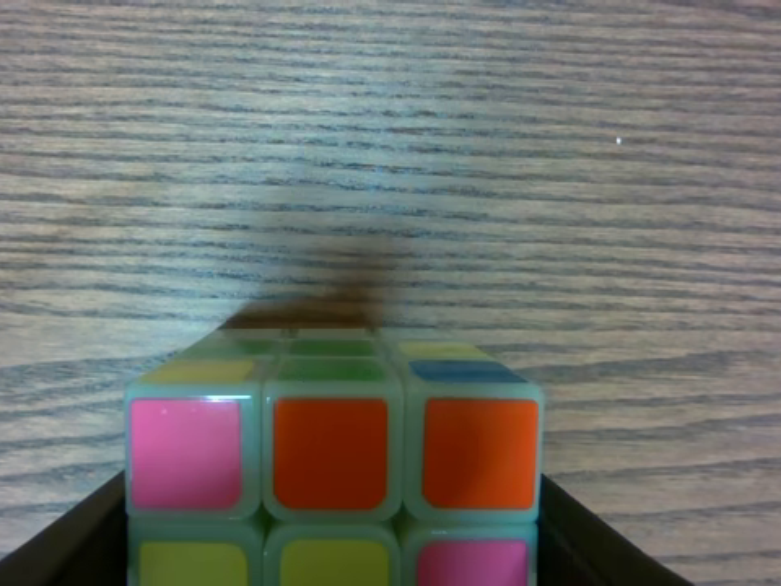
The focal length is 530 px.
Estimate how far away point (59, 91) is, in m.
0.120
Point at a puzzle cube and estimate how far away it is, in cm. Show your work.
Position in the image: (332, 554)
Endpoints: (266, 555), (397, 555)
Apparent span = 397 − 266 = 131 px
True span ≈ 1.7 cm
Distance from the camera = focal length × true span ÷ apparent span = 530 × 1.7 ÷ 131 = 6.9 cm
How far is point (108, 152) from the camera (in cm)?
12.1
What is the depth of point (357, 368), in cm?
8.0
